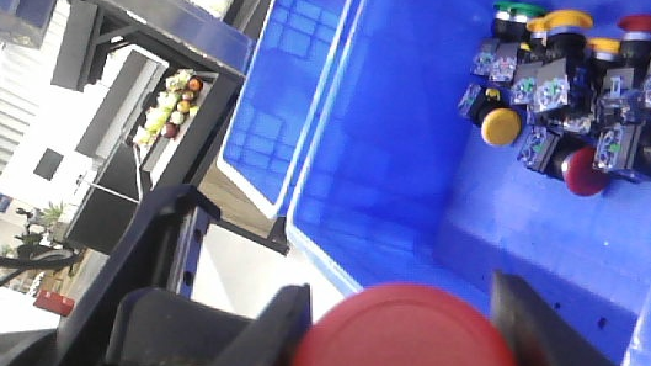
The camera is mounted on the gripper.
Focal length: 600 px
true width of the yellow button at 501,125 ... 3.7 centimetres
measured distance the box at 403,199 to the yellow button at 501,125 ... 12.8 centimetres
